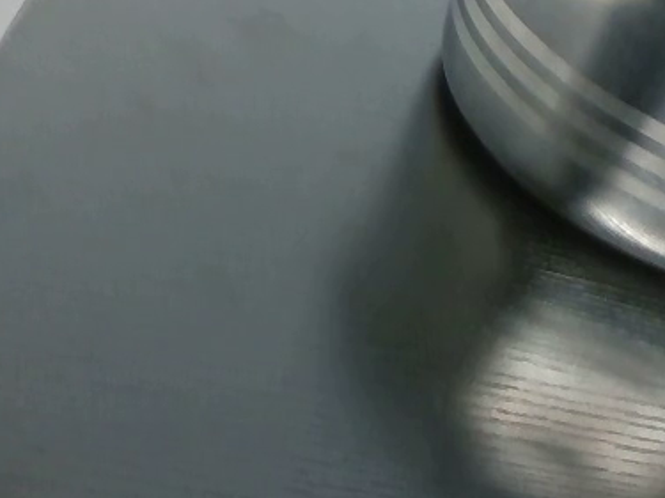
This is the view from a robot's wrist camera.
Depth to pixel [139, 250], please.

319 mm

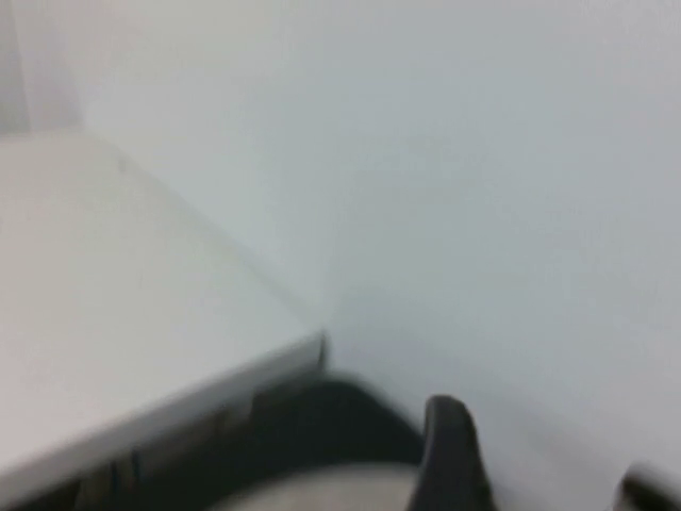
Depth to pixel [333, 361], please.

663 mm

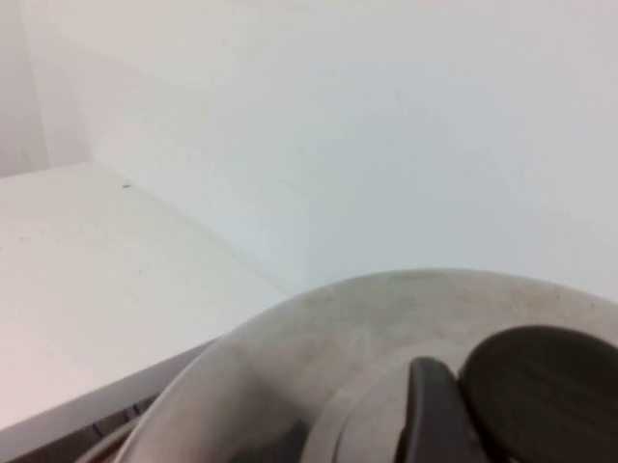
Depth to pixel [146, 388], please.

565 mm

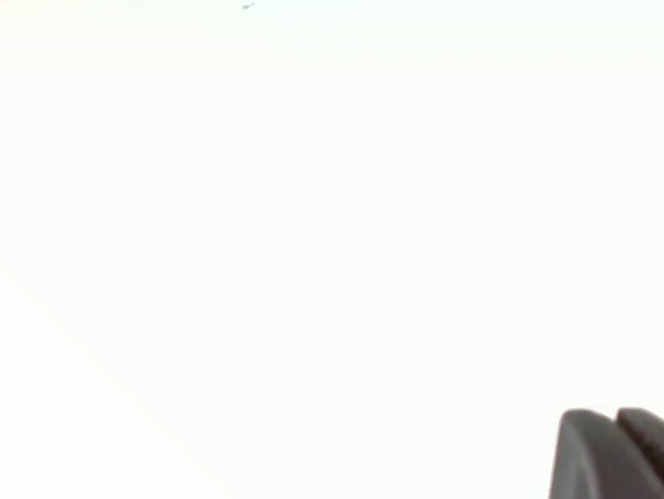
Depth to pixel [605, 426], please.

107 mm

